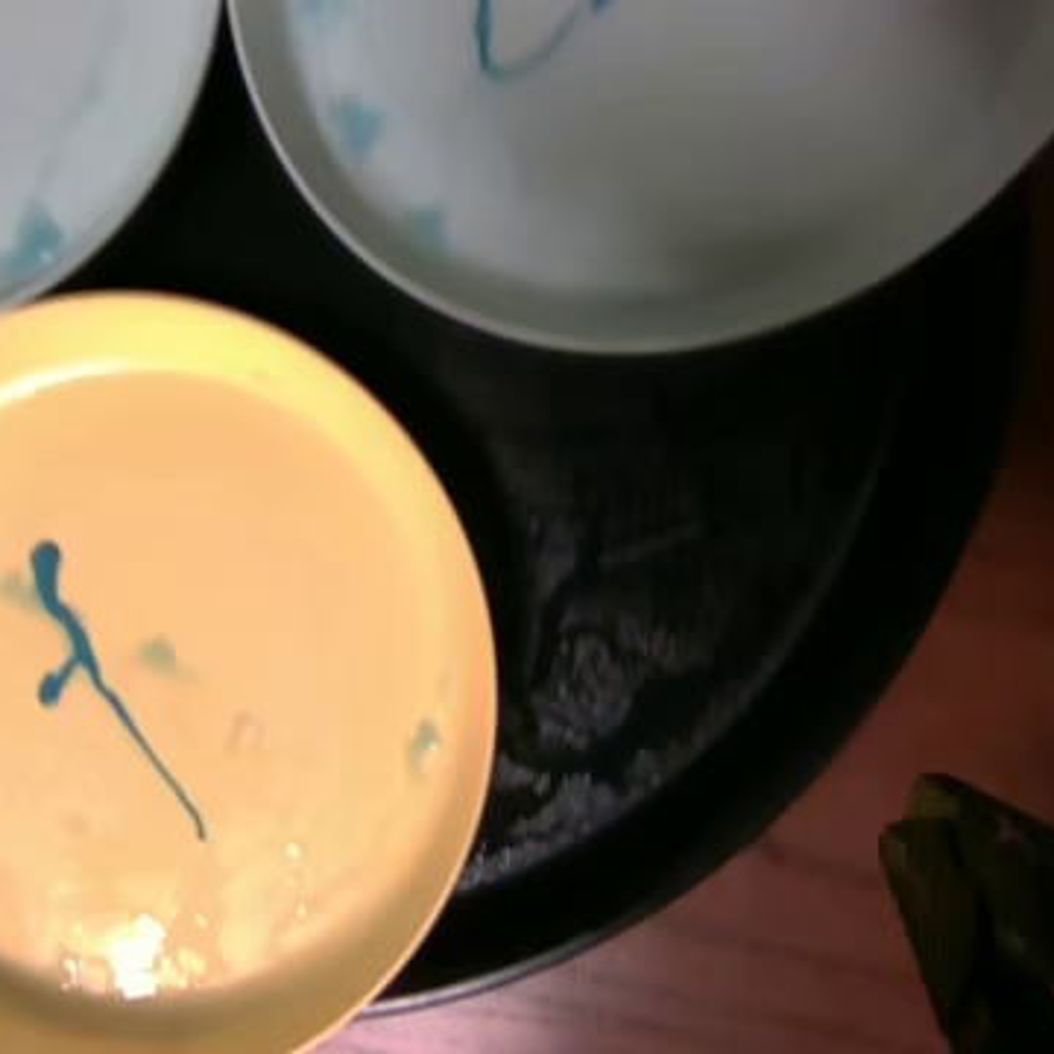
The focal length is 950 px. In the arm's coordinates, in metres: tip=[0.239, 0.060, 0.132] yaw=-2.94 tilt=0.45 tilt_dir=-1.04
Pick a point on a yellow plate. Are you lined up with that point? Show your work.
Yellow plate: at (133, 657)
Going straight down, the gripper lands at: (483, 679)
Offset right in the picture ≈ -0.088 m
Offset up in the picture ≈ 0.001 m
Picture right, in the arm's axes = (cos(yaw), sin(yaw)) = (cos(-2.94), sin(-2.94)) = (-0.980, -0.200)
Picture up, in the arm's axes = (-sin(yaw), cos(yaw)) = (0.200, -0.980)
Move = offset right · picture right + offset up · picture up = -0.088 · (-0.980, -0.200) + 0.001 · (0.200, -0.980) = (0.086, 0.017) m
Goal = tip + move = (0.239, 0.060) + (0.086, 0.017) = (0.325, 0.077) m
Length of the move = √(0.086² + 0.017²) = 0.088 m
Lined up (within 0.02 m)? 0.088 ≥ 0.02, so no
